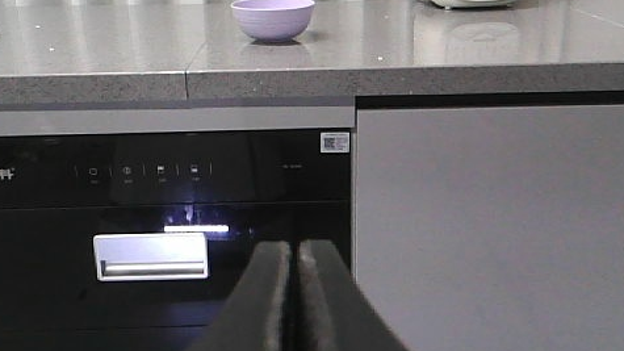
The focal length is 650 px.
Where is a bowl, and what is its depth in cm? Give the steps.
Location: (277, 19)
Edge pixels: (235, 19), (310, 19)
Size in pixels = 310 - 235 = 75 px
Physical size ~ 11.4 cm
Depth = focal length * physical size / size in pixels = 650 * 11.4 / 75 = 98.8 cm
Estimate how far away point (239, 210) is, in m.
0.931
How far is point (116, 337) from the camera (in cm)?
100.1
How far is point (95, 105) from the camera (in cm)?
87.5
